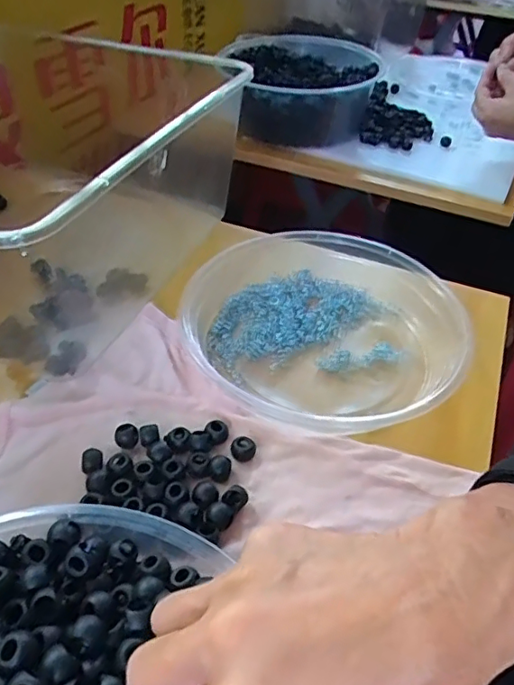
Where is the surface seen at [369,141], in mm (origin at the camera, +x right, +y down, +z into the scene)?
(160, -286, 771)

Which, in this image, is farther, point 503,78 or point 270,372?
point 503,78

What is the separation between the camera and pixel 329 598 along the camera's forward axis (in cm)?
17.4

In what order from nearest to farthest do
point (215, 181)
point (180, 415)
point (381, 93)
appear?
point (180, 415)
point (215, 181)
point (381, 93)

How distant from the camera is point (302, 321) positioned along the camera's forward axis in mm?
429

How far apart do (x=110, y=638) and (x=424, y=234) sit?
2.719ft

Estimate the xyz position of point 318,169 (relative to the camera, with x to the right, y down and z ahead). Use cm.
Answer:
(8.5, -23.9, 74.8)

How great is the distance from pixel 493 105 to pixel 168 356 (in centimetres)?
52.3

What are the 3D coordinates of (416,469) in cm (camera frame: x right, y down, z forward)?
(10.1, 8.0, 34.3)

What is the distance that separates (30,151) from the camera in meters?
0.72

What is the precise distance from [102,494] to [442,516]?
19.6cm

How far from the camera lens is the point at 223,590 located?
0.19 metres

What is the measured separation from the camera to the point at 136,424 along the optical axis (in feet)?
1.17

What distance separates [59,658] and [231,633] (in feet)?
0.33

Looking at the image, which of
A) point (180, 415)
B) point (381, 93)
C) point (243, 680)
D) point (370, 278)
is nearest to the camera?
point (243, 680)

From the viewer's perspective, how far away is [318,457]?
1.134 ft

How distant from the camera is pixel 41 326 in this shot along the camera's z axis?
0.40 metres

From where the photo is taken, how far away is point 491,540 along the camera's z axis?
0.19 metres

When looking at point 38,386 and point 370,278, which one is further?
point 370,278

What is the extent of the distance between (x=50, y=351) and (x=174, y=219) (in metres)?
0.20

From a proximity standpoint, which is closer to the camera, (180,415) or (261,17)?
(180,415)

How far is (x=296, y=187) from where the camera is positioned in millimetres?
953

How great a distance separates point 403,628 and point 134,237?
392 millimetres
